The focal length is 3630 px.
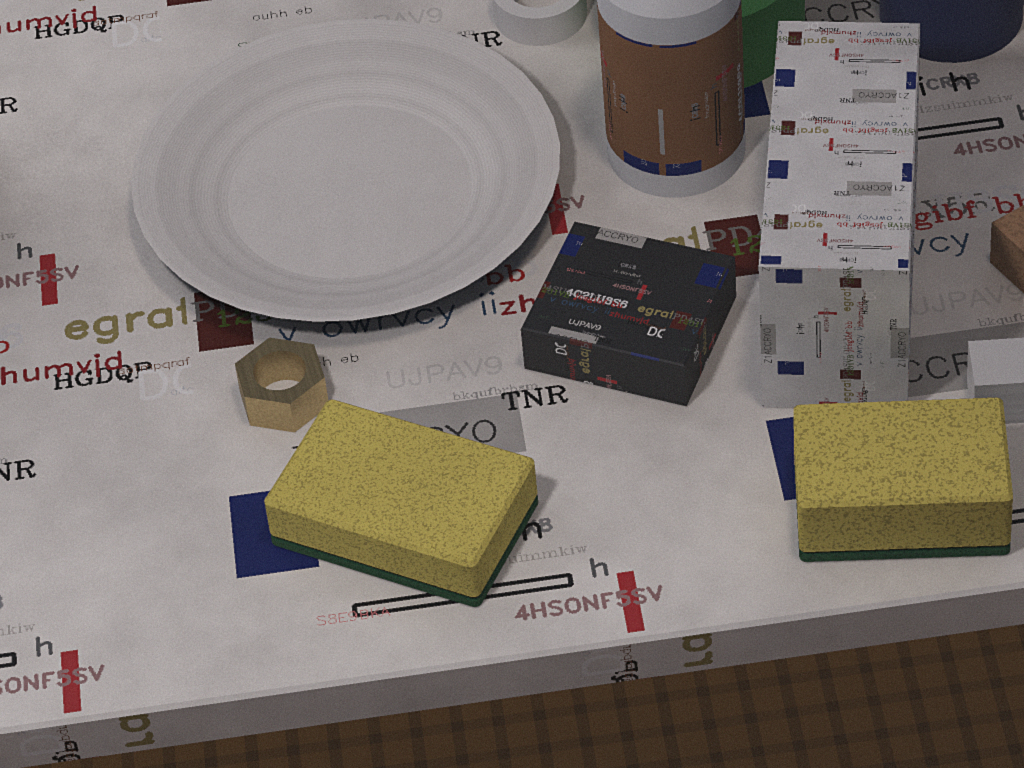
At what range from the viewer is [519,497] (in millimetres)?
1629

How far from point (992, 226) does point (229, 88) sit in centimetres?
39.6

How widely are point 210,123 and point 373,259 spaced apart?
12.5cm

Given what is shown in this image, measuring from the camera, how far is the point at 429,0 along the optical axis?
1.894m

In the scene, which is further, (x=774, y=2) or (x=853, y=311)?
(x=774, y=2)

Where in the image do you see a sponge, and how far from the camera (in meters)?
[402, 502], 1.623 meters

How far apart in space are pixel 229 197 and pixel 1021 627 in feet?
3.295

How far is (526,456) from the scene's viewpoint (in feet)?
5.373

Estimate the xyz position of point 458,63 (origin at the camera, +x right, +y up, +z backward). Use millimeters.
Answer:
(-27, 162, -1835)

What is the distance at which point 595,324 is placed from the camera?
1691mm

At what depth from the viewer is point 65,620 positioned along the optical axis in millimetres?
1631

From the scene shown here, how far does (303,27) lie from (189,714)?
0.416 m

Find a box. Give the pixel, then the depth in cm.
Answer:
(839, 214), 163.5 cm

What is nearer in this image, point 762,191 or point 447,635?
point 447,635

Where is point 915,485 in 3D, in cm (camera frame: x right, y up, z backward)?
(17.8, -4.5, -159.7)

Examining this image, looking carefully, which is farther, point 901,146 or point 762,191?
point 762,191

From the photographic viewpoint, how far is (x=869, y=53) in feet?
5.591

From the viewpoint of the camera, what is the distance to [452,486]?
162.7cm

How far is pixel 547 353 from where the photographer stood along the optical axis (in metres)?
1.699
